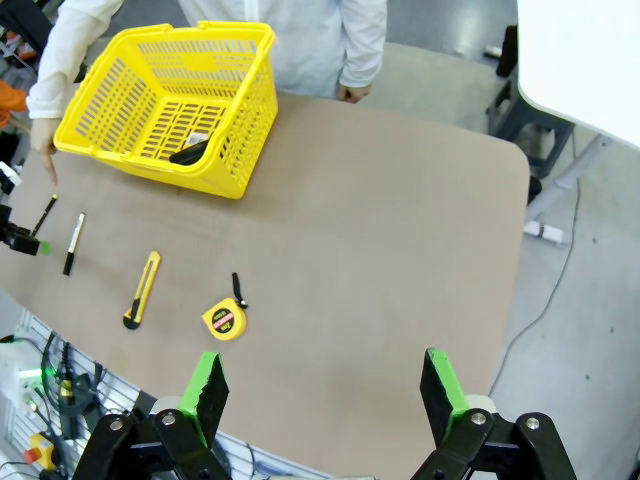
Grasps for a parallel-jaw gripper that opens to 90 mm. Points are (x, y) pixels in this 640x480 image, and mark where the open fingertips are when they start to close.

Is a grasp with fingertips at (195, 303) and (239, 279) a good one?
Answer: No

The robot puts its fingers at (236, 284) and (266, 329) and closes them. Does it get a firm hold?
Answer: No

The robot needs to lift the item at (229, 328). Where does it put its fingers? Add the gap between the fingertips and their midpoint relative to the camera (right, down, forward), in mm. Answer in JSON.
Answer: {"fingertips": [[228, 346], [235, 293]], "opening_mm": 84, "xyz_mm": [-138, 109, 548]}

